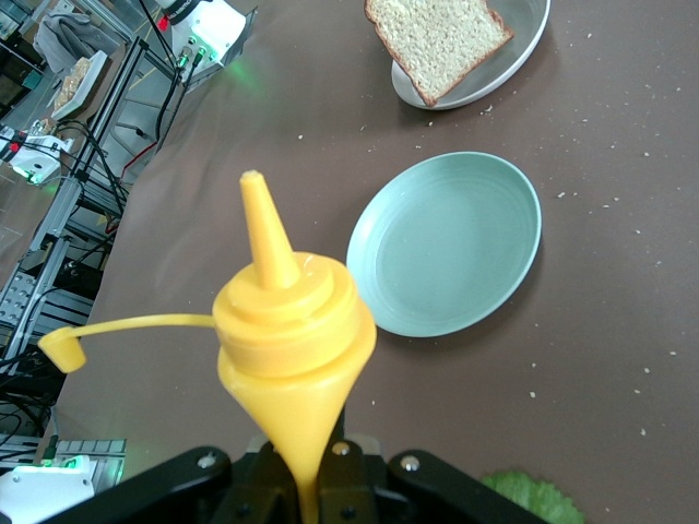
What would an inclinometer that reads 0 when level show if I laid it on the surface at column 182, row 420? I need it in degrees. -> 0 degrees.
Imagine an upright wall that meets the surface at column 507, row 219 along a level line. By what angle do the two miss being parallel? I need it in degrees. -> 75 degrees.
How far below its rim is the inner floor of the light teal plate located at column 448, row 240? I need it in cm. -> 2.2 cm.
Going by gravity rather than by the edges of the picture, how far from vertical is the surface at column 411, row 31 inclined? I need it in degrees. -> 49 degrees.
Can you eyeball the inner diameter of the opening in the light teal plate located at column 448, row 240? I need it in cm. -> 18.5 cm.
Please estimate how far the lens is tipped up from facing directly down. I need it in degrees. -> 45 degrees.
